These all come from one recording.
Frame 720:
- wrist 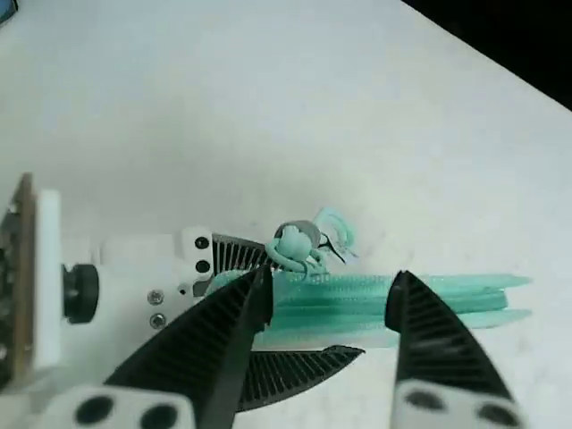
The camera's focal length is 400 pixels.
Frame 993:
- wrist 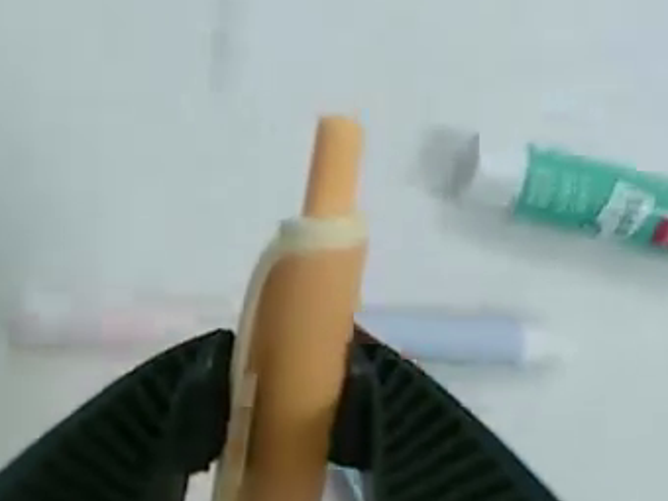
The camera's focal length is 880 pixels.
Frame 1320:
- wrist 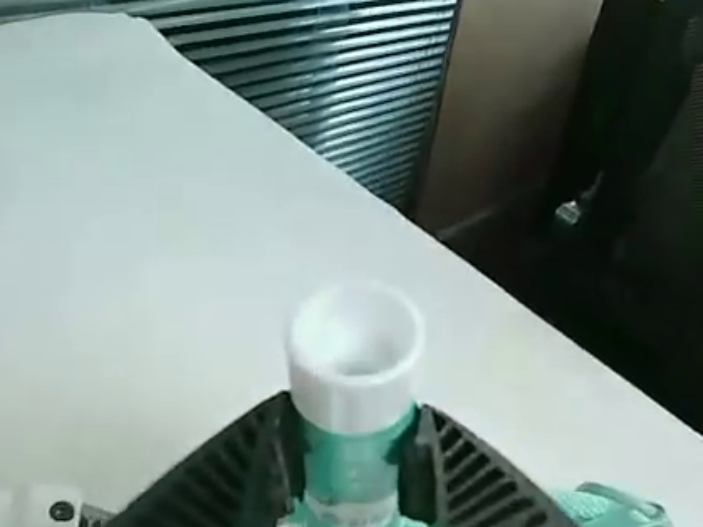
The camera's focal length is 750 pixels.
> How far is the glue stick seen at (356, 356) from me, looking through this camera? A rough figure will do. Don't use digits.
thirteen centimetres
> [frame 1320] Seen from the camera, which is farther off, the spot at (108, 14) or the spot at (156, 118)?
the spot at (108, 14)
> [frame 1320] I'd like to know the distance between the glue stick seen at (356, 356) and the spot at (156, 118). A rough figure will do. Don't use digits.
fifty-five centimetres
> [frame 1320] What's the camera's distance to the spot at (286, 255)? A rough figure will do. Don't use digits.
fifty-four centimetres
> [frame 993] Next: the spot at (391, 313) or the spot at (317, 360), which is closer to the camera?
the spot at (317, 360)
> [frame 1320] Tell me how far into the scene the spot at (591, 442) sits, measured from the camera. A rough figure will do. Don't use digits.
forty-seven centimetres
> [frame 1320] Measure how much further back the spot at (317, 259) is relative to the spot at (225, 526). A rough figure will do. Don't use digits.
forty-five centimetres
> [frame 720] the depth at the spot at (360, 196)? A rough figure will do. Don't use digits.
thirty-nine centimetres
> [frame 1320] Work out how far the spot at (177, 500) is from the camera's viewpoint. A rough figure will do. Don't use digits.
eleven centimetres
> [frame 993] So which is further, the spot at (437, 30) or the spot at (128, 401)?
the spot at (437, 30)
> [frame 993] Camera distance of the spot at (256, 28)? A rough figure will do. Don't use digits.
twenty-five centimetres
